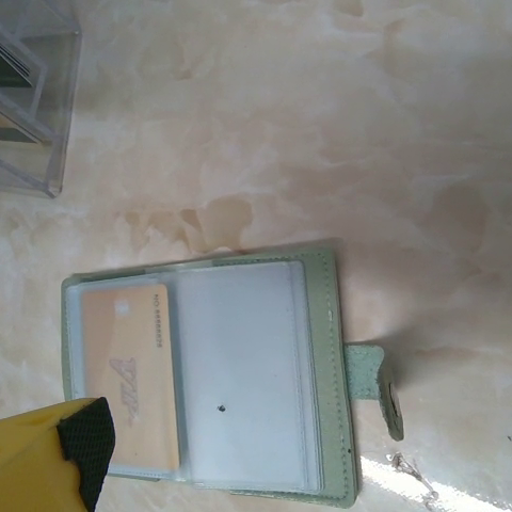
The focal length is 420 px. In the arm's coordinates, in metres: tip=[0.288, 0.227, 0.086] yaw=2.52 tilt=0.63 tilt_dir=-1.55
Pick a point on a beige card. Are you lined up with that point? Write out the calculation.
Beige card: pixel (133, 373)
Spot straight below the gripper: (393, 359)
Offset right in the picture ≈ -0.123 m
Offset up in the picture ≈ -0.013 m
Picture right, in the arm's axes = (cos(yaw), sin(yaw)) = (cos(2.52), sin(2.52)) = (-0.813, 0.582)
Picture up, in the arm's axes = (-sin(yaw), cos(yaw)) = (-0.582, -0.813)
Move = offset right × picture right + offset up × picture up = -0.123 × (-0.813, 0.582) + (-0.013) × (-0.582, -0.813) = (0.108, -0.061) m
Goal = tip + move = (0.288, 0.227) + (0.108, -0.061) = (0.396, 0.166) m
Distance to move = √(0.108² + (-0.061)²) = 0.124 m
Lined up (within 0.02 m)? 0.124 ≥ 0.02, so no
